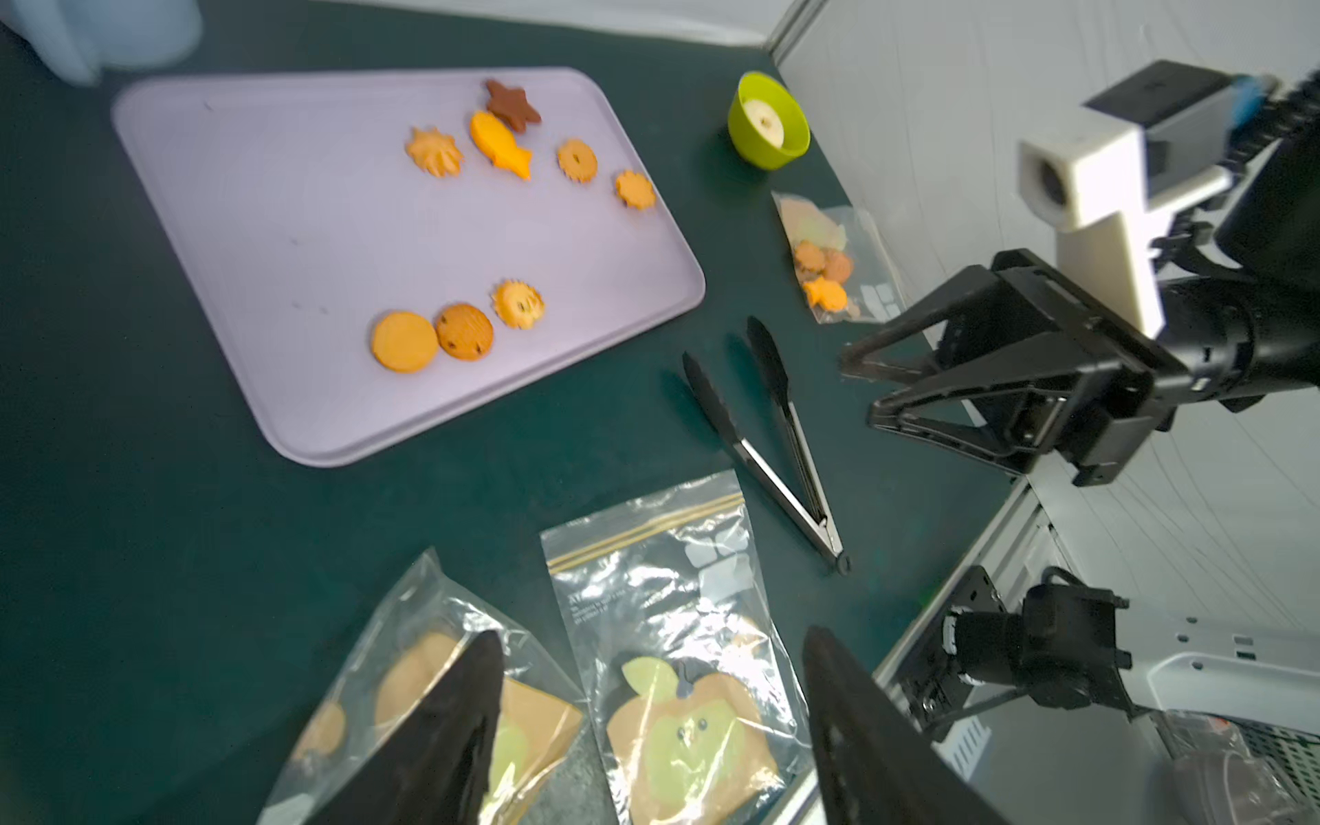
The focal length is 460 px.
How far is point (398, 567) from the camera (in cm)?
28.9
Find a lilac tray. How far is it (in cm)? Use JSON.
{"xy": [318, 236], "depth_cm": 32.7}
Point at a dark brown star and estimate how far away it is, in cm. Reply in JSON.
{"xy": [506, 104], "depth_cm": 42.1}
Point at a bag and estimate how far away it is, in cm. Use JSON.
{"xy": [689, 683], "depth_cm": 35.2}
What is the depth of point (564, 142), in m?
0.460
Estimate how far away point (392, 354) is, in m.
0.321
